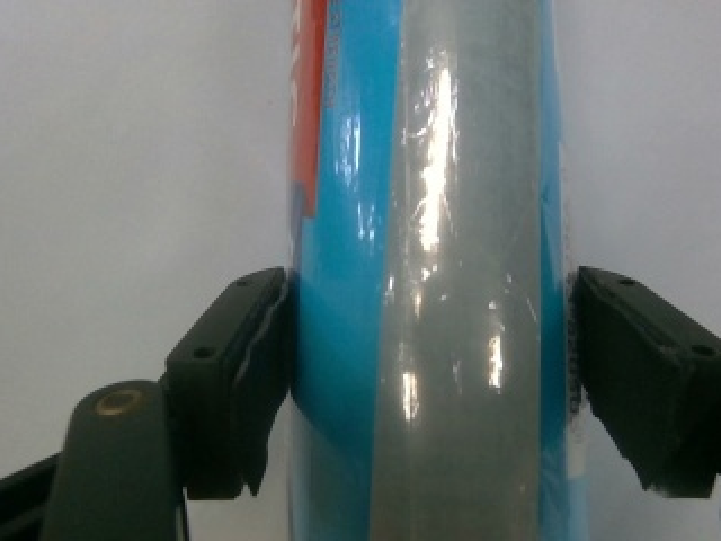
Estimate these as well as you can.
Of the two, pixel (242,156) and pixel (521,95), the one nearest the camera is pixel (521,95).
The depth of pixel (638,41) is 14.4 cm.
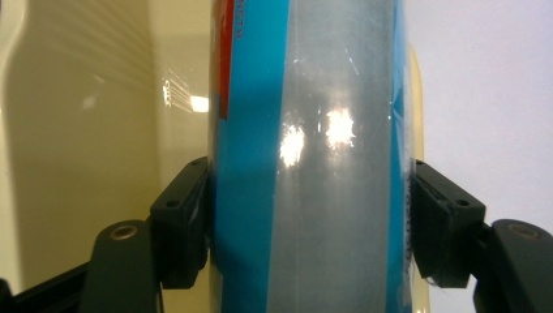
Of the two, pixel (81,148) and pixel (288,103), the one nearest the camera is pixel (288,103).
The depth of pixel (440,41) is 28.3 cm.
